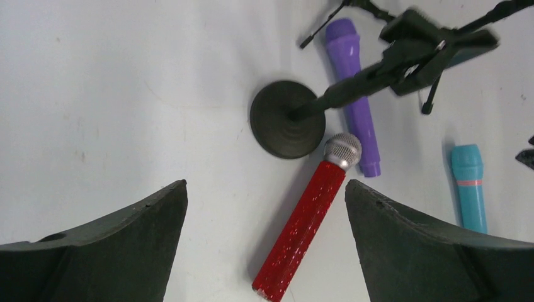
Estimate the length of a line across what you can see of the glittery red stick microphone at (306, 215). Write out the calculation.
Real span ≈ 3.6 cm
Edge pixels: (294, 209), (320, 223)
Span in pixels = √((320 - 294)² + (223 - 209)²) = 30 px
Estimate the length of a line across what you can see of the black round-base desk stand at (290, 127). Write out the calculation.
Real span ≈ 10.6 cm
Edge pixels: (270, 83), (303, 156)
Span in pixels = √((303 - 270)² + (156 - 83)²) = 80 px
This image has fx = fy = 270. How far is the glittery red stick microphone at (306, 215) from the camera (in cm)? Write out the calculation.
Depth = focal length × real span / span in pixels = 270 × 3.6 / 30 = 32.4 cm
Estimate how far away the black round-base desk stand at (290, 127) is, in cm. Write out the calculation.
Depth = focal length × real span / span in pixels = 270 × 10.6 / 80 = 35.8 cm
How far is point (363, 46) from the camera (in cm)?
44.4
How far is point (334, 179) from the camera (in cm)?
35.0
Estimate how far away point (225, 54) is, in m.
0.354
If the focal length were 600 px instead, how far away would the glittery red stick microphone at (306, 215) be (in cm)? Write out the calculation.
Depth = focal length × real span / span in pixels = 600 × 3.6 / 30 = 72.0 cm
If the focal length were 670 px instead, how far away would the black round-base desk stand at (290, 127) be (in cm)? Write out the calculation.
Depth = focal length × real span / span in pixels = 670 × 10.6 / 80 = 88.8 cm
